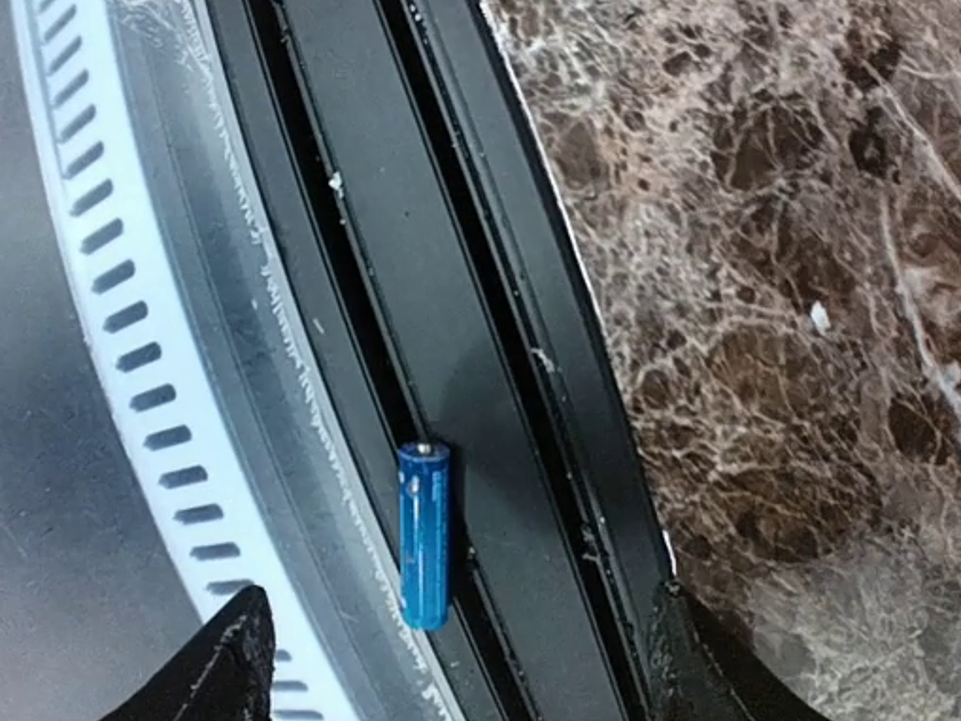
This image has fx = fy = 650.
How much more forward travel do the fingers need to be level with the blue battery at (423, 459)? I need it in m. Return JSON.
Answer: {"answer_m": 0.037}
From the jaws, how far left or right is the blue battery? I need it in m. Return JSON. Positive means right.
Answer: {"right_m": -0.007}
